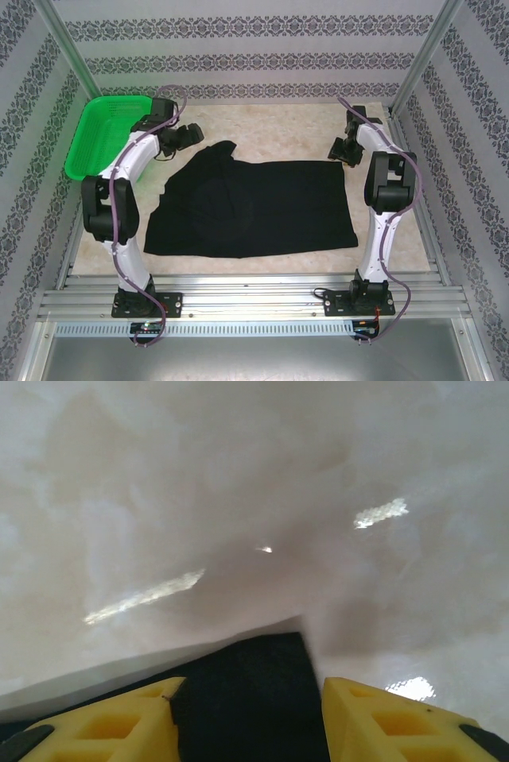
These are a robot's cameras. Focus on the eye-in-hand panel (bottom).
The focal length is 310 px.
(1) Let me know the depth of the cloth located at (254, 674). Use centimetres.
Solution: around 10.8 centimetres
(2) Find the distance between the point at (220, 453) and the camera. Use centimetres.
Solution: around 9.1 centimetres
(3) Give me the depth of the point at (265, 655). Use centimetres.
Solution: around 10.6 centimetres
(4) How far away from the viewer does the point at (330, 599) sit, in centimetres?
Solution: around 9.8 centimetres
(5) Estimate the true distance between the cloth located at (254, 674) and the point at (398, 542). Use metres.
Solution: around 0.063 metres
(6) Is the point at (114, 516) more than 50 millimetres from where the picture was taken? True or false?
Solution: true
